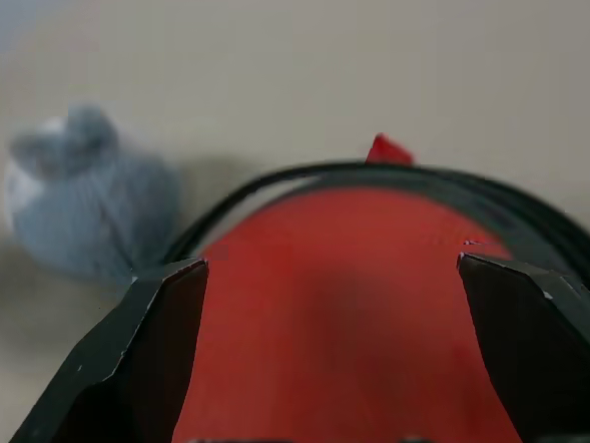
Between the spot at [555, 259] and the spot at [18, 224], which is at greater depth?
the spot at [18, 224]

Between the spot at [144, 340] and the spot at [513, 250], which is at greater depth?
the spot at [513, 250]

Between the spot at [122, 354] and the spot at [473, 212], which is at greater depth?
the spot at [473, 212]

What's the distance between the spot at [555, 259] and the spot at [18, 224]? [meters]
roughly 0.210 m

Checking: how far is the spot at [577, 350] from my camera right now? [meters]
roughly 0.063 m

